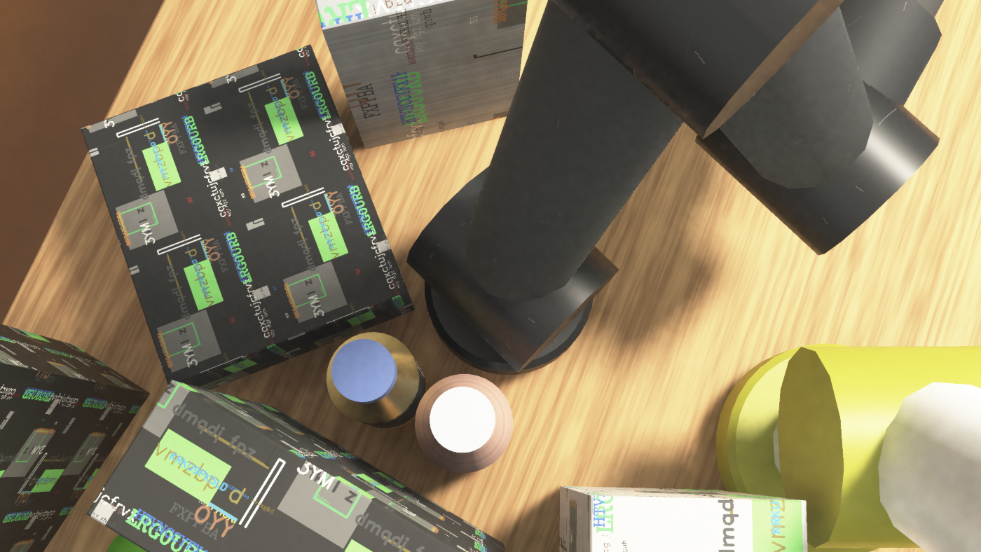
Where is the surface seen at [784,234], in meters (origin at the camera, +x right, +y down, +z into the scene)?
(0.184, -0.026, 0.618)

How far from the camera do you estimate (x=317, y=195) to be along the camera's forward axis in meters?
0.555

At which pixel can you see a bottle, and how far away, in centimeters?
[464, 423], 45.2 centimeters

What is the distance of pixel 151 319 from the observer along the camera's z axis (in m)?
0.541

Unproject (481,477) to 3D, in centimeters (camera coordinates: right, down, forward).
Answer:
(-0.6, 12.0, 58.8)

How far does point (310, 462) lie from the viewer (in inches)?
15.39

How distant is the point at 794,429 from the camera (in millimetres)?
475

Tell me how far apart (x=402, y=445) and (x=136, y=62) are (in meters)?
0.299

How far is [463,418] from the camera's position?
45.3 cm

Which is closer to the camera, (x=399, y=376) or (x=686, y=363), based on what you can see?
(x=399, y=376)

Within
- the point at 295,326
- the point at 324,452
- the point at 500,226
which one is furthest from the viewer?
the point at 295,326

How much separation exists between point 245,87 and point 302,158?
2.14 inches

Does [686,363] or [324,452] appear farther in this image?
[686,363]

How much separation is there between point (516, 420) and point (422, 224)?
13.5 centimetres

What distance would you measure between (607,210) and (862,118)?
4.71 inches

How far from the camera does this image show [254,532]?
0.384m

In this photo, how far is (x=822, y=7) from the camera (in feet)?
0.794

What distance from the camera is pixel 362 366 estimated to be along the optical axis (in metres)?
0.468
